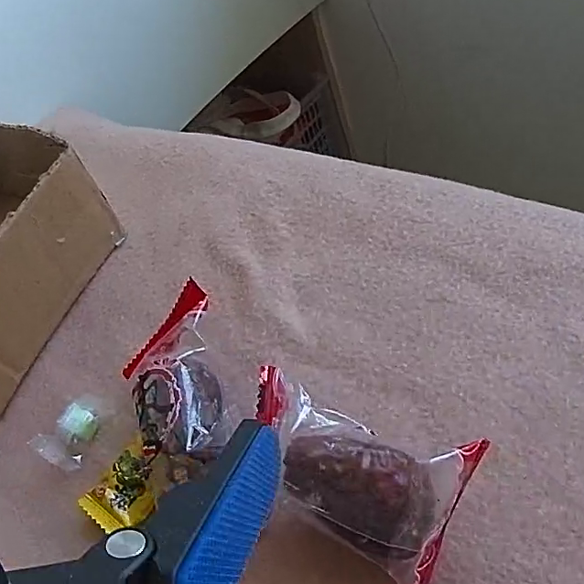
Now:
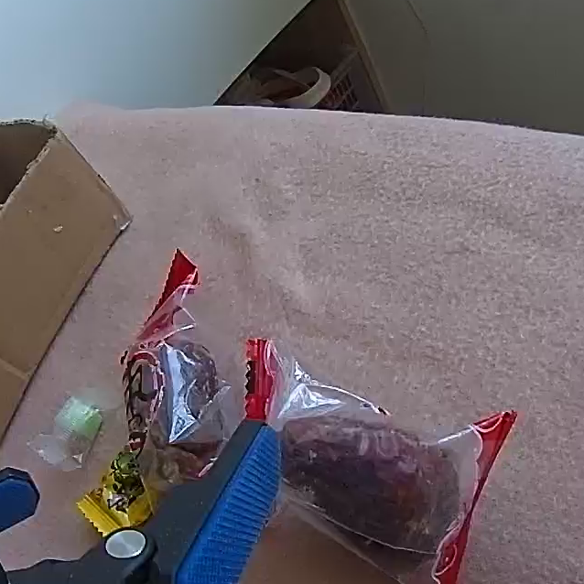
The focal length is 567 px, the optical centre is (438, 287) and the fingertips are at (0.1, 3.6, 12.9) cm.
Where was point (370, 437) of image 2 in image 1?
[371, 454]
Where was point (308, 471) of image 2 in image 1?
[316, 480]
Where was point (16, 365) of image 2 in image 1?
[11, 366]
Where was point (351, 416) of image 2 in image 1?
[352, 436]
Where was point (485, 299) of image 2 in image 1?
[459, 344]
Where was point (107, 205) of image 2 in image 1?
[106, 221]
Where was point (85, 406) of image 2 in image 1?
[85, 411]
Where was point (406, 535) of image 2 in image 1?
[398, 535]
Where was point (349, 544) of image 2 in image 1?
[347, 541]
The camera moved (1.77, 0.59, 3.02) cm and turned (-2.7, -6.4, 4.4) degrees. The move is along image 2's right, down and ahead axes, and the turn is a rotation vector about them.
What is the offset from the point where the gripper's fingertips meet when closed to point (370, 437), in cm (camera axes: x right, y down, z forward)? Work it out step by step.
Match in image 1: (371, 454)
Lens distortion: small
With the camera's turn undone = (371, 454) rotated by (2.7, 6.4, -4.4) degrees = (447, 427)
Disparity in x = 447 - 370 = 77 px
Pixels from centre = 447 - 438 = 9 px
Depth = (focal length · move right - pixels from centre · move ahead) / disparity = (567 · 1.77 - 9 · 3.02) / 77 = (1003.59 - 27.18) / 77 = 976.41 / 77 = 12.7 cm
Right of the camera = (x - centre x) · depth / focal length = (370 - 438) · 12.7 / 567 = -1.5 cm
Down from the camera = (y - centre y) · depth / focal length = (437 - 287) · 12.7 / 567 = 3.4 cm
Offset = (right, down, depth) - fingertips = (-1.5, 3.4, 12.7) - (0.1, 3.6, 12.9) = (-1.6, -0.2, -0.2) cm
Would the fingertips close on that exact spot? yes
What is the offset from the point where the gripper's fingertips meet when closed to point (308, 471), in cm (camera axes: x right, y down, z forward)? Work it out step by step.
Match in image 1: (316, 480)
Lens distortion: noticeable, but triangulation still works here
With the camera's turn undone = (316, 480) rotated by (2.7, 6.4, -4.4) degrees = (396, 454)
Disparity in x = 396 - 308 = 88 px
Pixels from centre = 396 - 438 = -42 px
Depth = (focal length · move right - pixels from centre · move ahead) / disparity = (567 · 1.77 - (-42) · 3.02) / 88 = (1003.59 - (-126.84)) / 88 = 1130.43 / 88 = 12.8 cm
Right of the camera ≈ -3.1 cm
Down from the camera ≈ 4.4 cm
Offset = (right, down, depth) - fingertips = (-3.1, 4.4, 12.8) - (0.1, 3.6, 12.9) = (-3.2, 0.8, -0.1) cm
Would the fingertips close on that exact spot? maybe
